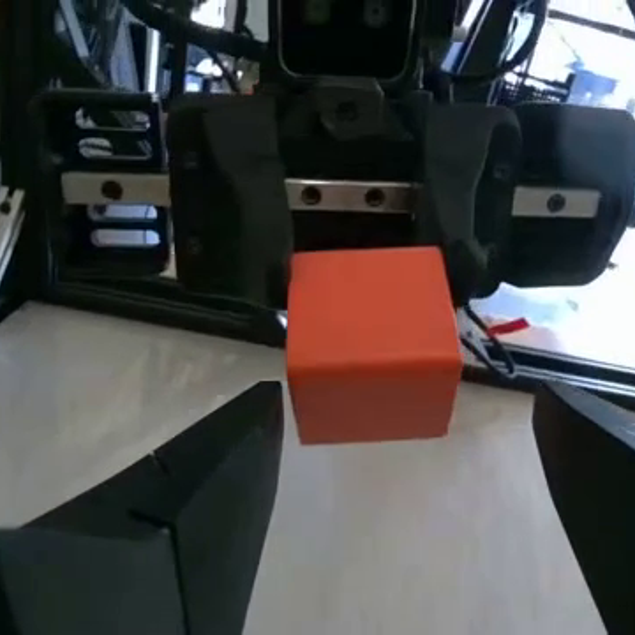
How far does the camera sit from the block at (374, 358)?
97 millimetres

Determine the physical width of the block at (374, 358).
29 millimetres

